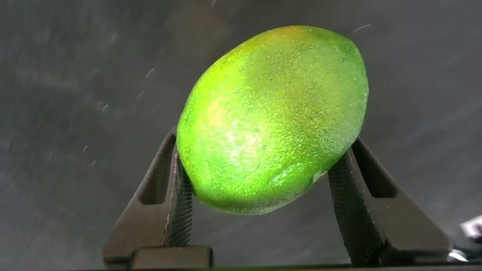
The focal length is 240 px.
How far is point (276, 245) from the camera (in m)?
0.23
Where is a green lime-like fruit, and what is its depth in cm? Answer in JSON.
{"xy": [272, 120], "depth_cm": 7.2}
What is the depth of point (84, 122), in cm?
16.3
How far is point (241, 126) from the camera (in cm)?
7.2
